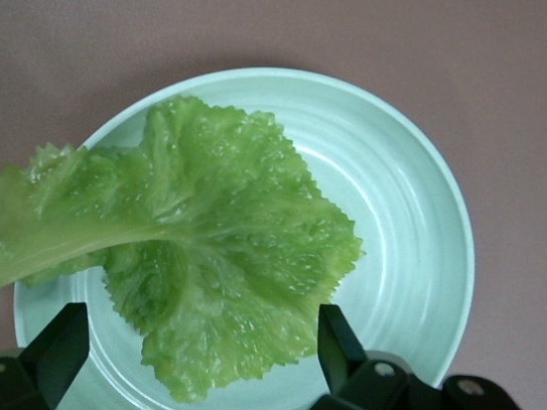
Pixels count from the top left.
[INFO] required gripper move to reach the smooth mint green plate at (406, 203): right by 9.3 centimeters, up by 4.9 centimeters and forward by 2.0 centimeters
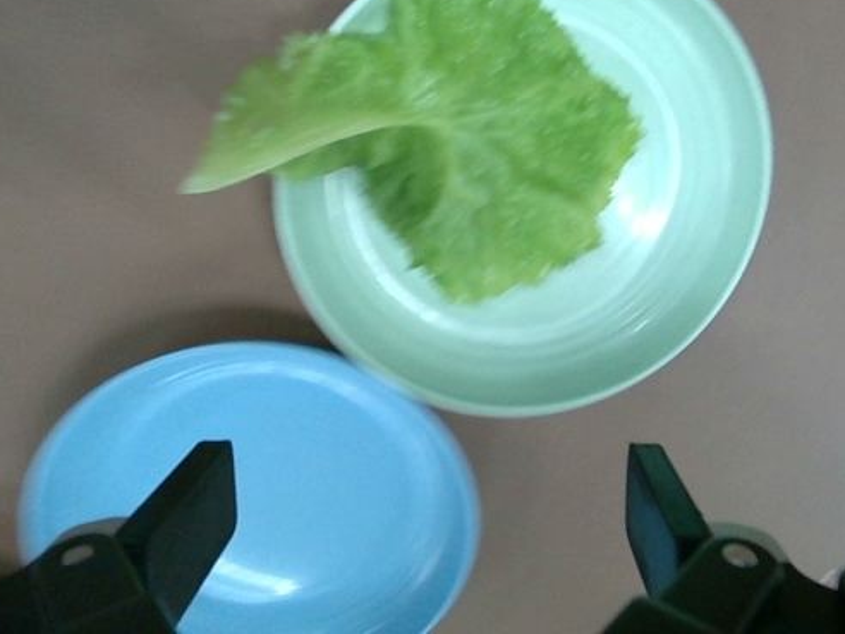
[INFO] required gripper move to reach the lettuce at (468, 155): right by 0.8 centimeters, up by 8.2 centimeters and forward by 10.1 centimeters
